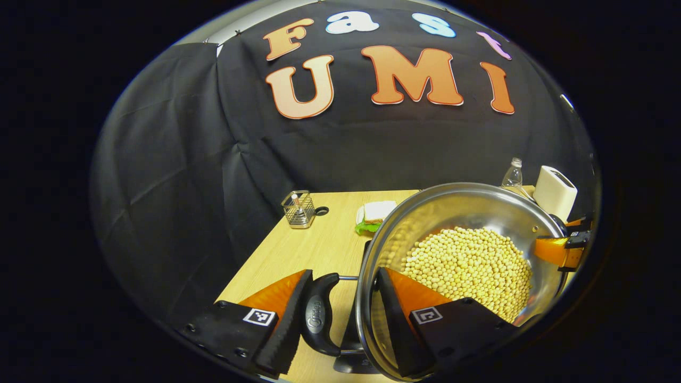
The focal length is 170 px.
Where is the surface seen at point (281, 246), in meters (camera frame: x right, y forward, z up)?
(-0.163, 0.431, -0.169)

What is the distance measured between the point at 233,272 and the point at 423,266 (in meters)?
0.79

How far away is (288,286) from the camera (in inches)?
4.06

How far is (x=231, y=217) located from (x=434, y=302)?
774 mm

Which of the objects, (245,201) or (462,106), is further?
(245,201)

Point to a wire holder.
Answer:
(299, 209)

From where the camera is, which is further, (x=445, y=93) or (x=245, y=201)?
(x=245, y=201)

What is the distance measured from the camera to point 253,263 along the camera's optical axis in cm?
37.6

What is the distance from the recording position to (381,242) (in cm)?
14.0

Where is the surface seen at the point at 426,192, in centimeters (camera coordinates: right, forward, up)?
(10.3, 18.3, 0.1)

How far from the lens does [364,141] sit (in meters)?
0.57

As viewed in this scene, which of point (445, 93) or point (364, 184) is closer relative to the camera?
point (445, 93)

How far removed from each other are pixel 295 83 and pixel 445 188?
610 mm

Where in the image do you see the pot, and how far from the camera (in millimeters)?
(463, 212), 198 millimeters

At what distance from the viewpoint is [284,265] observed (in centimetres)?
36.4

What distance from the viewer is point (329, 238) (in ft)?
1.46

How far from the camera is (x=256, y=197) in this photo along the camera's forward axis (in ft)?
2.42

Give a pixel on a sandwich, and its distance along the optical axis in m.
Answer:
[374,215], 0.450 m

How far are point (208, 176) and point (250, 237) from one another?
0.37 meters

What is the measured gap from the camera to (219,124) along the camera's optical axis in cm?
55.0
